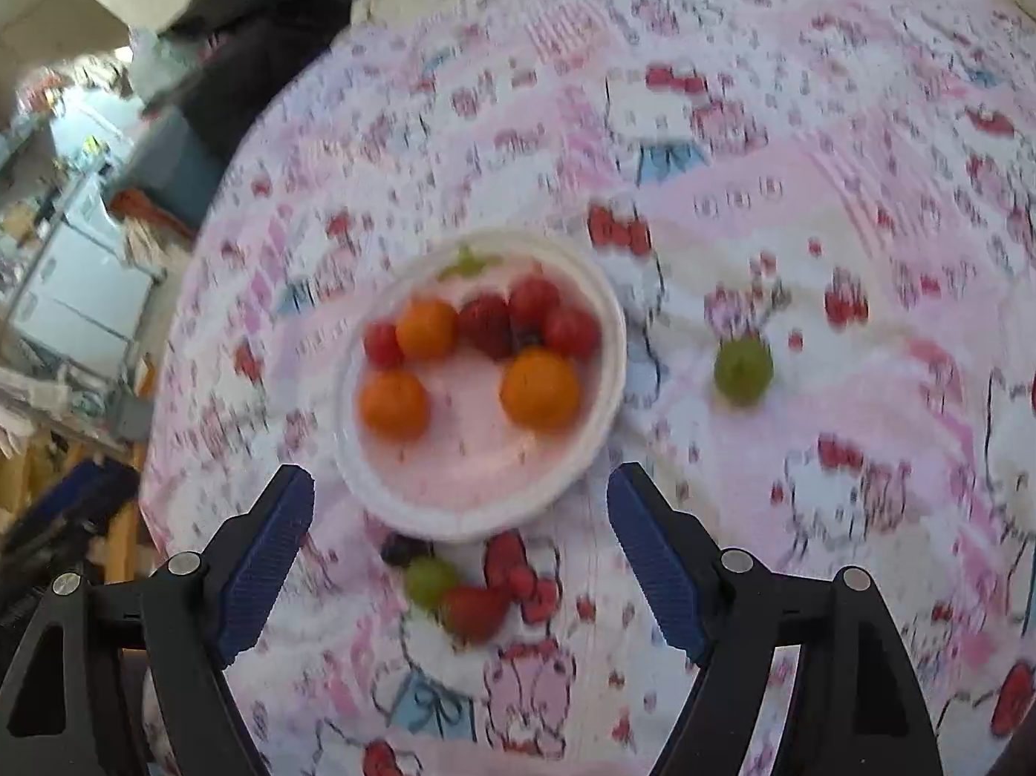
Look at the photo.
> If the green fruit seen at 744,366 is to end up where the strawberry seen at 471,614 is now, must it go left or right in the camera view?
left
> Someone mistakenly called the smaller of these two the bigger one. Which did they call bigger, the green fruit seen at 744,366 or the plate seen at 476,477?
the green fruit
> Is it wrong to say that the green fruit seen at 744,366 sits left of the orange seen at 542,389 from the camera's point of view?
yes
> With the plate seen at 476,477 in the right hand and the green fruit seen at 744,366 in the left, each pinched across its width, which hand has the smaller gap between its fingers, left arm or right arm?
left arm
